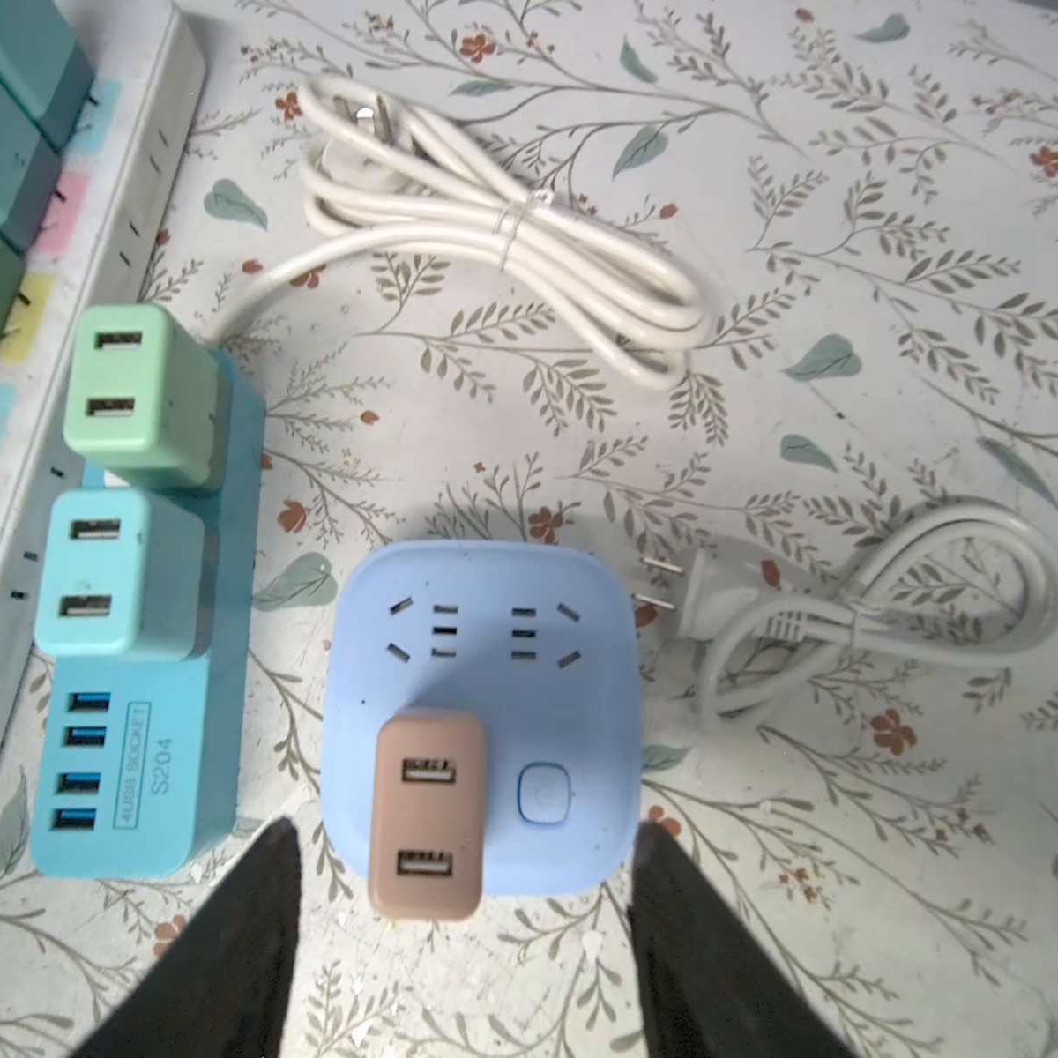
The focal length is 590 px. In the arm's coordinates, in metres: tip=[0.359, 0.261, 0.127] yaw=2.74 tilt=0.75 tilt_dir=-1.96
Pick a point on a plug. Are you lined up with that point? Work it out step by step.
Plug: pixel (429, 816)
Going straight down, the gripper lands at: (463, 808)
Gap right in the picture ≈ -0.008 m
Gap up in the picture ≈ -0.002 m
Picture right, in the arm's axes = (cos(yaw), sin(yaw)) = (cos(2.74), sin(2.74)) = (-0.920, 0.391)
Picture up, in the arm's axes = (-sin(yaw), cos(yaw)) = (-0.391, -0.920)
Move = gap right × picture right + gap up × picture up = -0.008 × (-0.920, 0.391) + (-0.002) × (-0.391, -0.920) = (0.008, -0.001) m
New position = tip + move = (0.359, 0.261) + (0.008, -0.001) = (0.367, 0.260) m
Length of the move = √(0.008² + (-0.001)²) = 0.008 m
Lined up (within 0.02 m)? 0.008 < 0.02, so yes
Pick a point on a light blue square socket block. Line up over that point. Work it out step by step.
Light blue square socket block: pixel (482, 642)
Going straight down, the gripper lands at: (463, 808)
Gap right in the picture ≈ 0.006 m
Gap up in the picture ≈ 0.038 m
Picture right, in the arm's axes = (cos(yaw), sin(yaw)) = (cos(2.74), sin(2.74)) = (-0.920, 0.391)
Picture up, in the arm's axes = (-sin(yaw), cos(yaw)) = (-0.391, -0.920)
Move = gap right × picture right + gap up × picture up = 0.006 × (-0.920, 0.391) + 0.038 × (-0.391, -0.920) = (-0.020, -0.033) m
New position = tip + move = (0.359, 0.261) + (-0.020, -0.033) = (0.339, 0.228) m
Length of the move = √((-0.020)² + (-0.033)²) = 0.039 m
Lined up before moving (within 0.02 m)? 0.039 ≥ 0.02, so no
